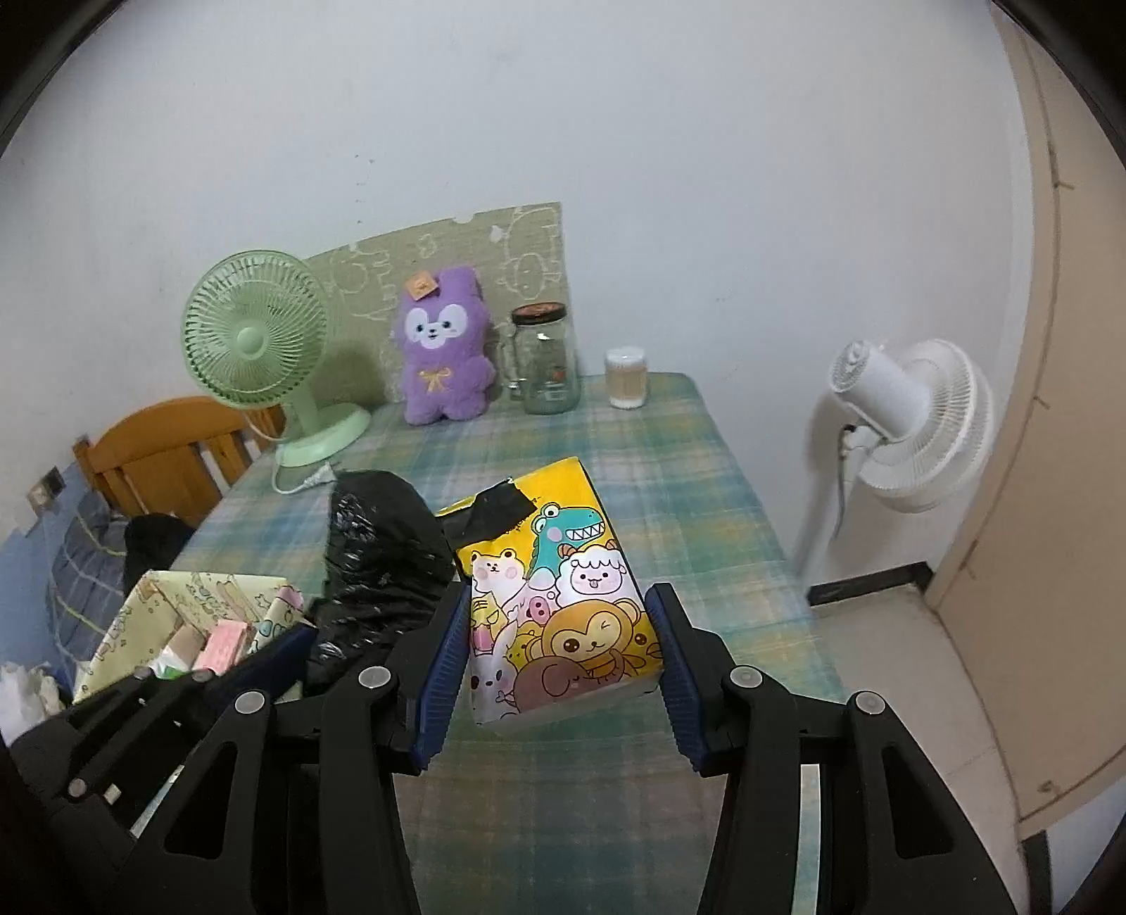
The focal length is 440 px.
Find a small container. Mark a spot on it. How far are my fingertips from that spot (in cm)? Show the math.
Where the fingertips would meet: at (563, 603), depth ≈ 12.9 cm
Small container: at (627, 373), depth ≈ 54.8 cm
Ahead = object depth - fingertip depth = 54.8 - 12.9 = 41.9 cm
Right of the fingertips ≈ 8.7 cm
Down from the fingertips ≈ -18.0 cm
Distance = √(ahead² + right² + down²) = √(41.9² + 8.7² + (-18.0)²) = 46.4 cm
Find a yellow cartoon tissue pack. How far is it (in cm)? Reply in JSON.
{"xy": [561, 630], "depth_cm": 10.3}
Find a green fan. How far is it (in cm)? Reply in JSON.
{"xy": [255, 331], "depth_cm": 41.0}
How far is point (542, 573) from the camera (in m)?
0.115
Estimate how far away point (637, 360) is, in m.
0.542
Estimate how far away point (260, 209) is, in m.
0.481
